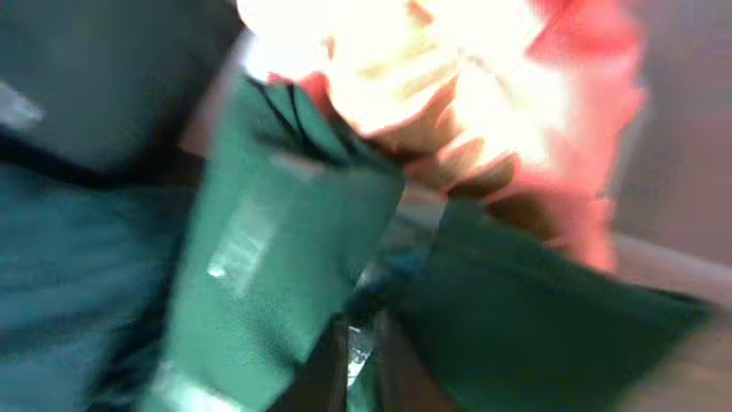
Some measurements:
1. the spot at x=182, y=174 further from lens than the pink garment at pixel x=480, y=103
yes
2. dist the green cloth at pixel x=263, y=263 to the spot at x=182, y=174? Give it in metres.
0.095 m
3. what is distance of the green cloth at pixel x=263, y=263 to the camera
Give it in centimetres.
10.4 cm
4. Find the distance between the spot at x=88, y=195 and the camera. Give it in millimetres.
121 mm
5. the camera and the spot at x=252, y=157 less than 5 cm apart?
no
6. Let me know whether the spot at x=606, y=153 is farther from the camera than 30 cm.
no
